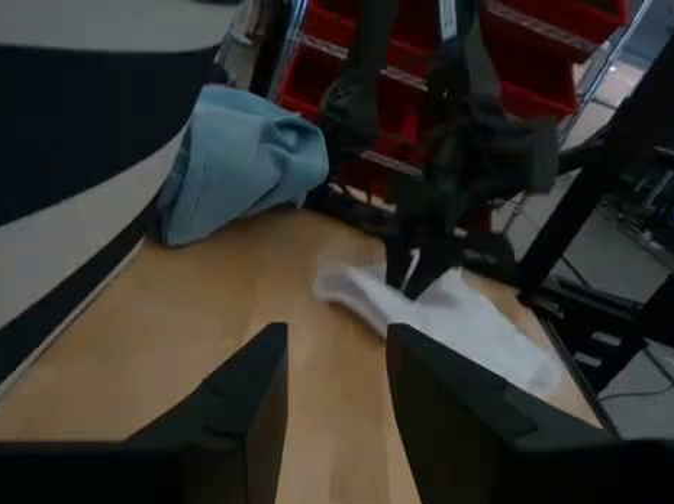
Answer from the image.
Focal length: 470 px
Are the gripper fingertips closer than 92 centimeters to the garment at pixel (x=251, y=161)? (Y/N) Y
